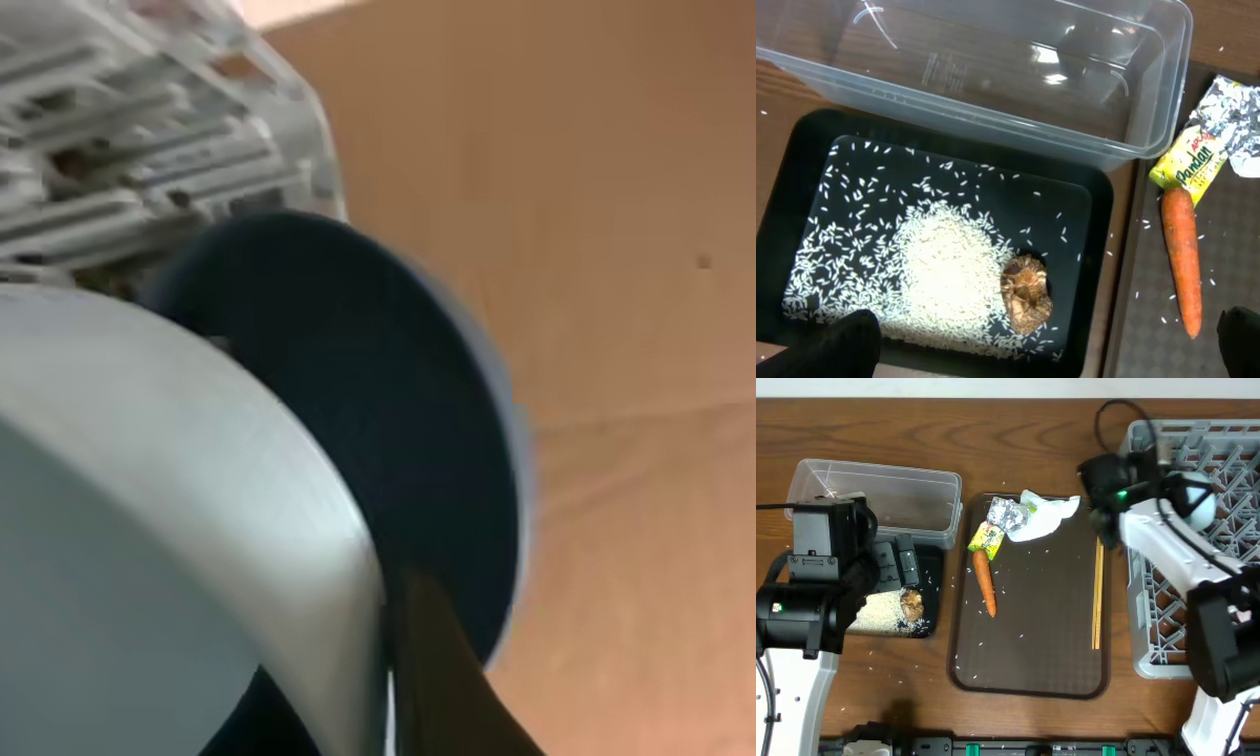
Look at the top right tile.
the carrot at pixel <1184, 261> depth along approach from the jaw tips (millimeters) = 193
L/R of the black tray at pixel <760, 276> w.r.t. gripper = left
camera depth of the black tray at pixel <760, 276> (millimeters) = 281
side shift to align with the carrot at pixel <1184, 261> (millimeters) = 120 right
